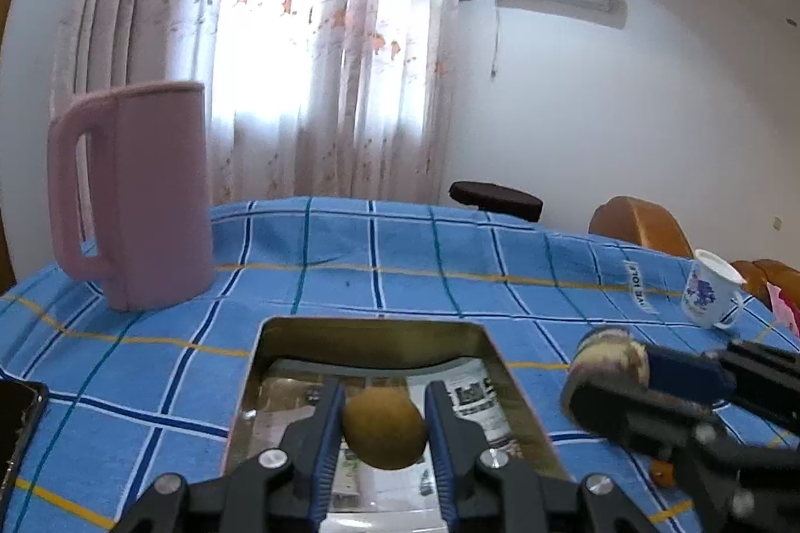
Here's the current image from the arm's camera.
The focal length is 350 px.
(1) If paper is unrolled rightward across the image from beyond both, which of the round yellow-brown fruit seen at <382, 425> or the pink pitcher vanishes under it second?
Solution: the round yellow-brown fruit
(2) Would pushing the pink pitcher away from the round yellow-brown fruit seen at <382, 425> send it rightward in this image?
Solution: no
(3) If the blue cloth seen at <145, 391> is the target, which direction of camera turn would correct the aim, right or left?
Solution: left
